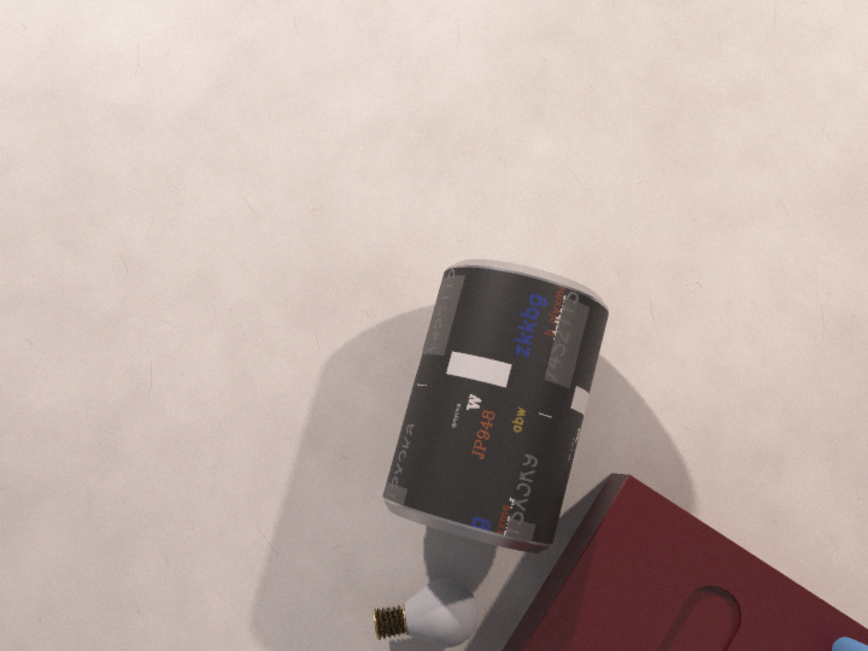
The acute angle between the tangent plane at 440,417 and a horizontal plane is 36°.
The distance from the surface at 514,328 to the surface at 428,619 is 132mm.
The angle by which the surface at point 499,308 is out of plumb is 74°.
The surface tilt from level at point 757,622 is 0°.
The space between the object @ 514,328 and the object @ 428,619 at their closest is 23mm.
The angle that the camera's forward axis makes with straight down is 8°.
